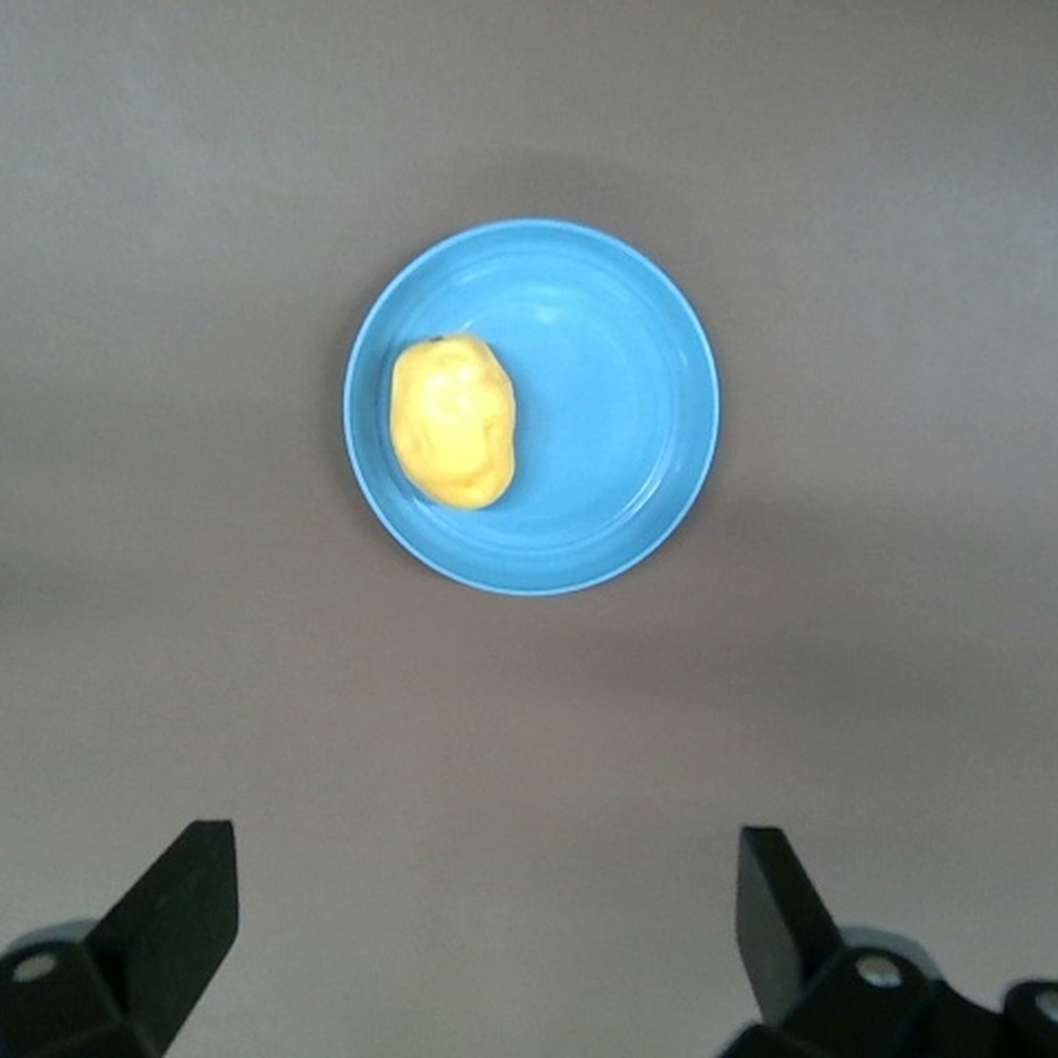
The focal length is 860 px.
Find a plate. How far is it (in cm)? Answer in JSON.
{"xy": [598, 340], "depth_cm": 46.7}
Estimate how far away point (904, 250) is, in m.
0.47
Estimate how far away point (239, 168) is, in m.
0.44
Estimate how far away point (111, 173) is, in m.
0.43
